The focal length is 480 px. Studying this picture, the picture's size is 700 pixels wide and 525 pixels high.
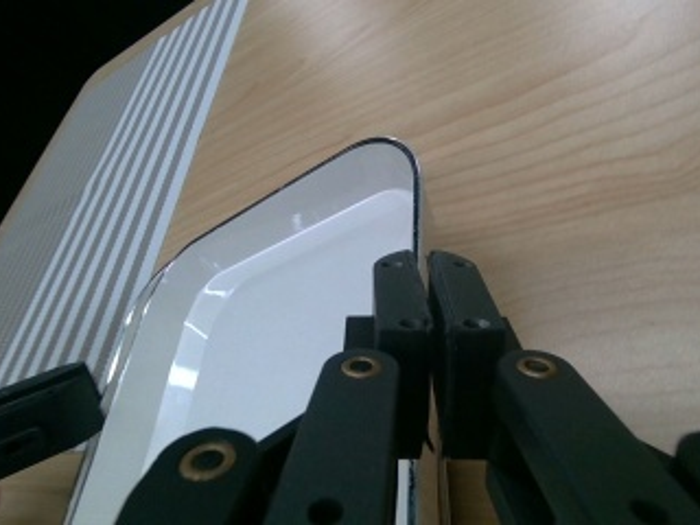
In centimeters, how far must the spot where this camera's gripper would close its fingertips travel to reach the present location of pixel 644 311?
6.4

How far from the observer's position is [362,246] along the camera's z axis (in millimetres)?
189

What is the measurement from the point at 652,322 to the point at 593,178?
0.173 feet

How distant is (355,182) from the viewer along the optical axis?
19.6 cm

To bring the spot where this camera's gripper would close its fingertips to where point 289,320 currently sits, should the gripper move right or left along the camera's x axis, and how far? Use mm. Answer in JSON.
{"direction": "left", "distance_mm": 40}

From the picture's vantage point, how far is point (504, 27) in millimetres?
212

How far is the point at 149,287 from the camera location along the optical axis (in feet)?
0.734

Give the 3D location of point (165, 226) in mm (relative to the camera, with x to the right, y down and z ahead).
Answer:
(-116, -23, 307)

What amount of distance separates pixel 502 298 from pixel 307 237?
3.74 inches

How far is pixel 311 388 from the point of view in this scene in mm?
169

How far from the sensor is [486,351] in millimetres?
75

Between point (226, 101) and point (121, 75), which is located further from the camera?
point (121, 75)

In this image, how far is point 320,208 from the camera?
208mm

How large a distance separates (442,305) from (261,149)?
226 millimetres

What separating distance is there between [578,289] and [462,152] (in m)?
0.079

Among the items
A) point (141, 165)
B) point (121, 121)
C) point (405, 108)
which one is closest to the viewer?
point (405, 108)

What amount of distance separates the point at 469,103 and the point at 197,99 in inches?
10.18

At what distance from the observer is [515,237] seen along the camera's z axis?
0.156 meters

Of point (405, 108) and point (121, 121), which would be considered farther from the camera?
point (121, 121)

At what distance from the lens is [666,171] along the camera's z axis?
137 millimetres

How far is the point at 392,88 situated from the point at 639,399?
0.182 m

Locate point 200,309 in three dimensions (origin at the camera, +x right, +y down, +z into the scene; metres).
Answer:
(-0.070, 0.022, 0.230)

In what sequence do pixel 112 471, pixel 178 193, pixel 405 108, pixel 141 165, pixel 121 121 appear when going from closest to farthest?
pixel 112 471 < pixel 405 108 < pixel 178 193 < pixel 141 165 < pixel 121 121

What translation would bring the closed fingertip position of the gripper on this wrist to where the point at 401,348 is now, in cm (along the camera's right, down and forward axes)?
(-0.8, 0.7, -3.6)

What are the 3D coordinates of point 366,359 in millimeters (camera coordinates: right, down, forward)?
(3, 15, 72)

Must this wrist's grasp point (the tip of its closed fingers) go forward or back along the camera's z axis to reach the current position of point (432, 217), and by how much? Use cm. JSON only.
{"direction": "forward", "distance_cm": 5.9}

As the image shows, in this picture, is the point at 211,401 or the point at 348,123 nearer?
the point at 211,401
